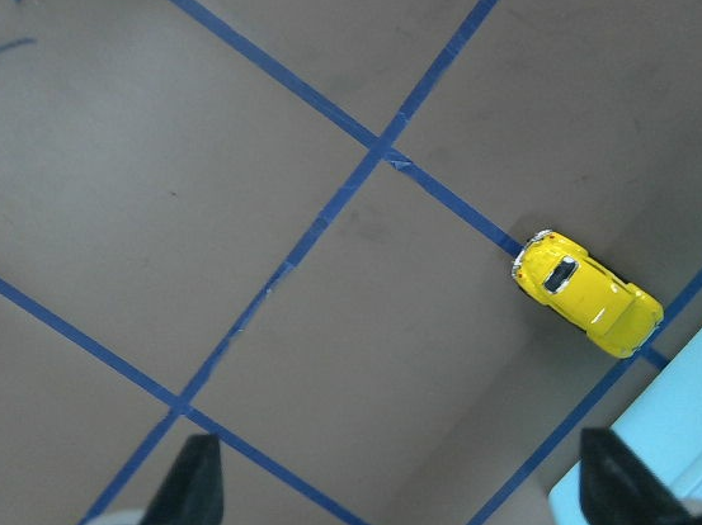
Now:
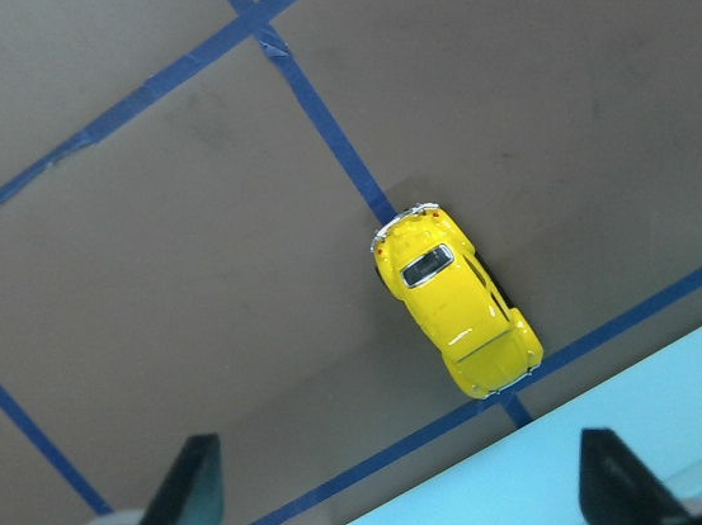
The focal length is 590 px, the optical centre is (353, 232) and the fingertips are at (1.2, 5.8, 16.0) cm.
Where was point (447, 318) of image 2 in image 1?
[587, 306]
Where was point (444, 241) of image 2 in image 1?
[566, 253]
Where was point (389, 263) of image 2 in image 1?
[530, 281]
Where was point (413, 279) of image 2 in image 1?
[553, 287]
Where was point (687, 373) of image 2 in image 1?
out of view
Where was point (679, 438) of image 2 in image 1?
out of view
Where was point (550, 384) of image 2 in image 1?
[673, 330]
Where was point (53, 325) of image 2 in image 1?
[299, 404]
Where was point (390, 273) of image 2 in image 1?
[534, 288]
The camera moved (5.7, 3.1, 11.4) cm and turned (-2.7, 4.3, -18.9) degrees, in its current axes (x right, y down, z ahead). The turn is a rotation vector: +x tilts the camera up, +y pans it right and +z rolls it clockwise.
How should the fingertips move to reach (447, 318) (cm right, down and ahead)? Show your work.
Same point in image 1: (587, 306)
Lens distortion: small
Without the rotation = (587, 306) rotated by (2.7, -4.3, 18.9) degrees = (506, 339)
Disparity in x = 506 − 447 = 59 px
Pixels from centre = 506 − 353 = 153 px
Depth = (focal length × move right − pixels from centre × move ahead) / disparity = (590 × 5.7 − 153 × 11.4) / 59 = (3363 − 1744.2) / 59 = 1618.8 / 59 = 27.4 cm
Right of the camera = (x − centre x) × depth / focal length = (447 − 353) × 27.4 / 590 = 4.4 cm
Down from the camera = (y − centre y) × depth / focal length = (318 − 232) × 27.4 / 590 = 4.0 cm
From the fingertips = (right, down, depth) − fingertips = (4.4, 4.0, 27.4) − (1.2, 5.8, 16.0) = (3.2, -1.8, 11.4) cm
Between the fingers? no
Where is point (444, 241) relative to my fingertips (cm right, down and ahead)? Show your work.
Same point in image 1: (566, 253)
Lens distortion: small
Without the rotation = (566, 253) rotated by (2.7, -4.3, 18.9) degrees = (504, 284)
Disparity in x = 504 − 444 = 60 px
Pixels from centre = 504 − 353 = 151 px
Depth = (focal length × move right − pixels from centre × move ahead) / disparity = (590 × 5.7 − 151 × 11.4) / 60 = (3363 − 1721.4) / 60 = 1641.6 / 60 = 27.4 cm
Right of the camera = (x − centre x) × depth / focal length = (444 − 353) × 27.4 / 590 = 4.2 cm
Down from the camera = (y − centre y) × depth / focal length = (241 − 232) × 27.4 / 590 = 0.4 cm
From the fingertips = (right, down, depth) − fingertips = (4.2, 0.4, 27.4) − (1.2, 5.8, 16.0) = (3.0, -5.4, 11.4) cm
Between the fingers? no
